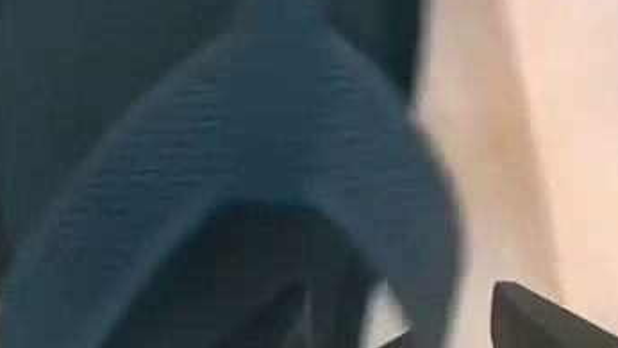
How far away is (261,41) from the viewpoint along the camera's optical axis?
4.82 inches

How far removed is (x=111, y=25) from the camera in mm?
134

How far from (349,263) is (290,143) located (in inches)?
1.18

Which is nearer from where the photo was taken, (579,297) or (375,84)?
(375,84)

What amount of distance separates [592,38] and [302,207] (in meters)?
0.09

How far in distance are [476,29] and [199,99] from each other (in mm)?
73

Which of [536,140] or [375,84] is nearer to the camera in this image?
[375,84]

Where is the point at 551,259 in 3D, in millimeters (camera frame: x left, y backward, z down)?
(-71, -163, 25)

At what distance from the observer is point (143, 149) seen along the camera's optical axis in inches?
4.88

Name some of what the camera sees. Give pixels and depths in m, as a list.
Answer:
- thong strap [417,243]: 0.130 m

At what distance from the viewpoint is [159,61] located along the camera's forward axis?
133 millimetres

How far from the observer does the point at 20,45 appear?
13.9 cm

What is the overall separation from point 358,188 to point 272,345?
0.06 metres

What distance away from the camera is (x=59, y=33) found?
137 millimetres

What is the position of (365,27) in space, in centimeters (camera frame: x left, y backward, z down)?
(-1.3, -13.2, -3.3)

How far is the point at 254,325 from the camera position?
8.4cm

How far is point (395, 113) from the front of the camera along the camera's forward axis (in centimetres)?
12.6
